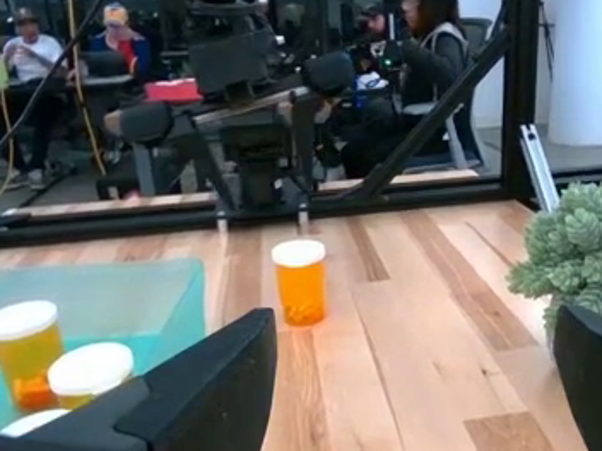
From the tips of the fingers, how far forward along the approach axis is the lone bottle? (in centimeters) 33.6 centimetres
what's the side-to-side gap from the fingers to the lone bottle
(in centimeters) Left: 7.0 centimetres
